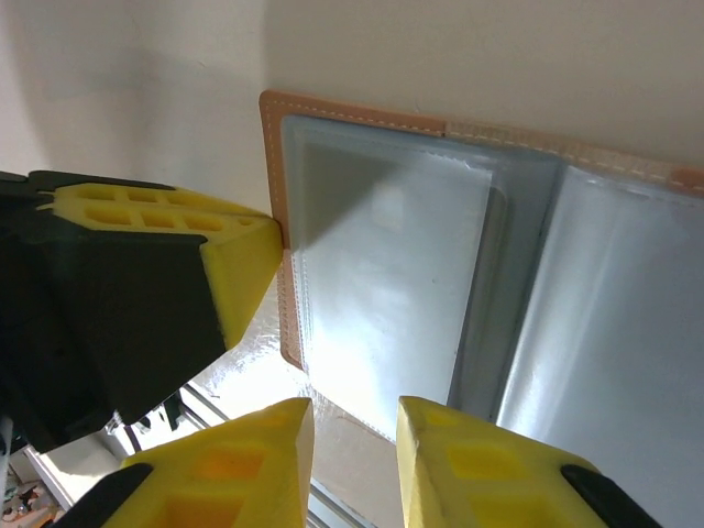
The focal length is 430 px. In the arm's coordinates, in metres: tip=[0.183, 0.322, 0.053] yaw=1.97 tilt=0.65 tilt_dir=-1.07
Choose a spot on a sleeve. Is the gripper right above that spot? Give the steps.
Sleeve: at (386, 286)
Going straight down, the gripper lands at: (424, 345)
Error right in the image ≈ -0.013 m
Error up in the image ≈ 0.013 m
Image right, in the arm's axes = (cos(yaw), sin(yaw)) = (cos(1.97), sin(1.97)) = (-0.389, 0.921)
Image up, in the arm's axes = (-sin(yaw), cos(yaw)) = (-0.921, -0.389)
Move = error right × image right + error up × image up = -0.013 × (-0.389, 0.921) + 0.013 × (-0.921, -0.389) = (-0.007, -0.017) m
New position = tip + move = (0.183, 0.322) + (-0.007, -0.017) = (0.176, 0.305) m
Length of the move = √((-0.007)² + (-0.017)²) = 0.018 m
Lined up (within 0.02 m)? 0.018 < 0.02, so yes
